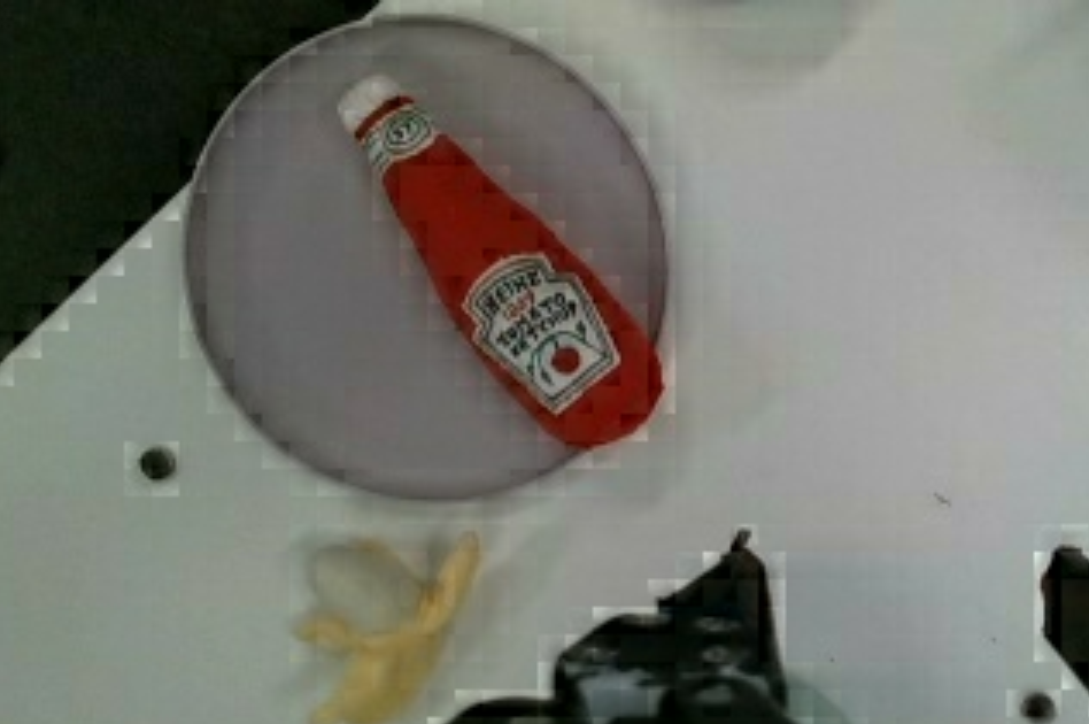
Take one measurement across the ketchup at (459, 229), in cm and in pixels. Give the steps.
Physical span: about 20.4 cm
Endpoints: (343, 100), (636, 426)
Span in pixels = sqrt((636 - 343)^2 + (426 - 100)^2) = 438 px
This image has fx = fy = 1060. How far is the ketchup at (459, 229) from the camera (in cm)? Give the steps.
Depth = focal length * physical span / span in pixels = 1060 * 20.4 / 438 = 49.4 cm
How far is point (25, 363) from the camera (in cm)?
50.7
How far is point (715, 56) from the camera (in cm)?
52.8
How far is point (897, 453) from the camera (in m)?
0.544
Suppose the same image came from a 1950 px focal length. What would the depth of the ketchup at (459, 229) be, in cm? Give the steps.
Depth = focal length * physical span / span in pixels = 1950 * 20.4 / 438 = 90.8 cm
